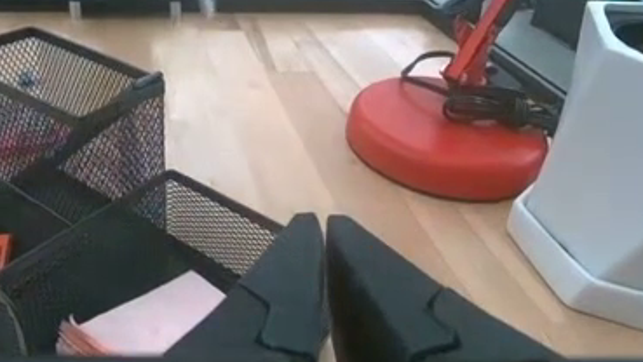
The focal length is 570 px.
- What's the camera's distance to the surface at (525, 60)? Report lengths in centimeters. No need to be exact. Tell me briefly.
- Looking through the camera, the surface at (525, 60) is about 57 cm away.
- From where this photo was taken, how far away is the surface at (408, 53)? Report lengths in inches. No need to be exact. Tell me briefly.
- The camera sees the surface at (408, 53) at a depth of 24 in.
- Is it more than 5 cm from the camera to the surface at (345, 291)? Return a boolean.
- true
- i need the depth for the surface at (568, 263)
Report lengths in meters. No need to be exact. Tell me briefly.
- Seen from the camera, the surface at (568, 263) lies at a depth of 0.32 m.
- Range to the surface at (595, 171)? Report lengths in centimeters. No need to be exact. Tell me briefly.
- The z-distance from the camera to the surface at (595, 171) is 30 cm.
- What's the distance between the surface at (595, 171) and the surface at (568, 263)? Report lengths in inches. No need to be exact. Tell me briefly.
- The 3D distance between the surface at (595, 171) and the surface at (568, 263) comes to 2 in.
